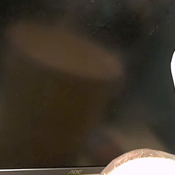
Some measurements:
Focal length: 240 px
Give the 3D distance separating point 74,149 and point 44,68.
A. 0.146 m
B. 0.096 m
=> A
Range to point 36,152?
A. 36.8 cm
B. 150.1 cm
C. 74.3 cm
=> A
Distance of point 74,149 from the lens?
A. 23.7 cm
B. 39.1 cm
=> B
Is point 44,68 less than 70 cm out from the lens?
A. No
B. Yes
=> B
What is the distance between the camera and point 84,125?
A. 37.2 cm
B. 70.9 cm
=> A
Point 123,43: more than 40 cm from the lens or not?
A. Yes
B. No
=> B
